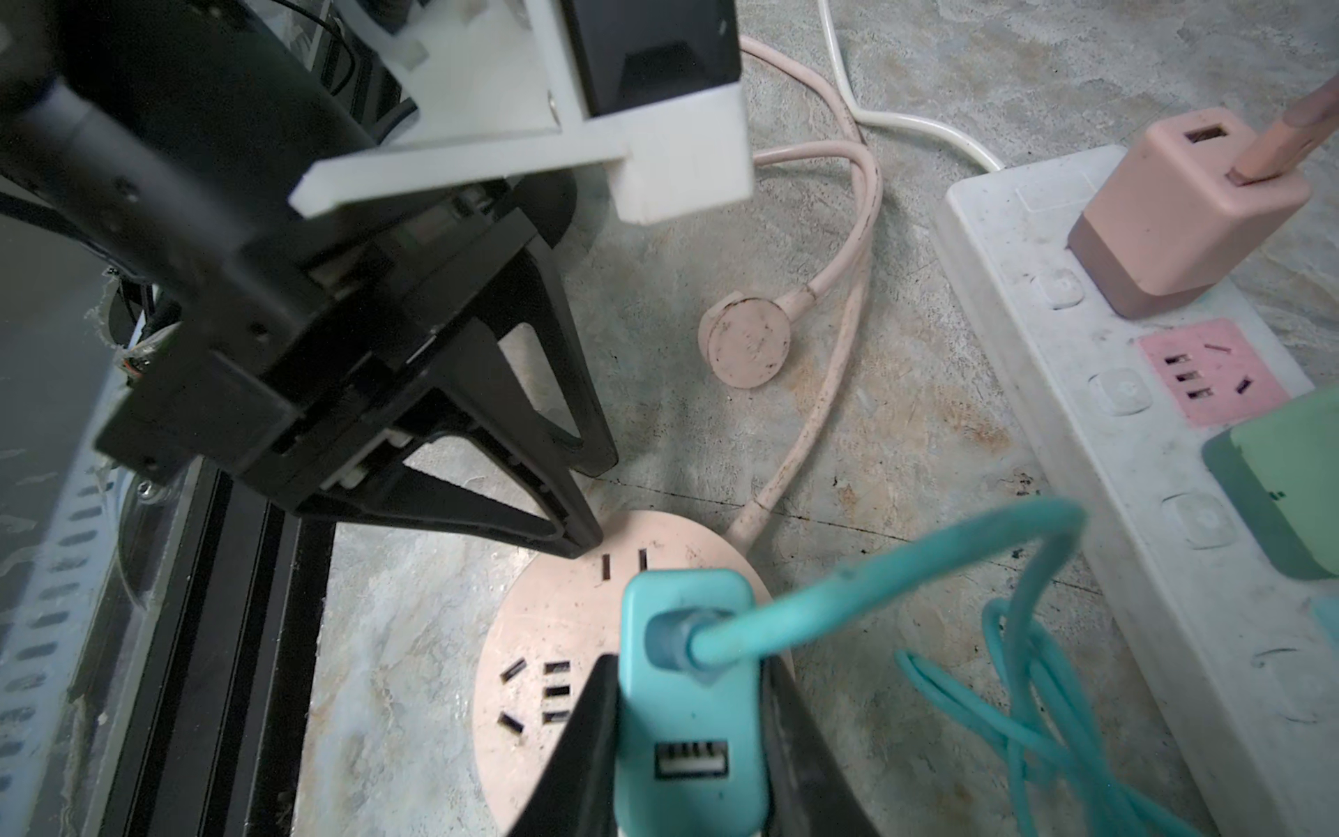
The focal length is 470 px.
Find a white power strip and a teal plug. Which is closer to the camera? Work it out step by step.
White power strip: pixel (1234, 655), depth ≈ 12.9 cm
Teal plug: pixel (690, 771), depth ≈ 7.4 cm
Compare the depths: 7.4 < 12.9
Closer to the camera: teal plug
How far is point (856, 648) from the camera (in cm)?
16.6
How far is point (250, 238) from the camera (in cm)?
9.3
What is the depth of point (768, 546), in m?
0.183
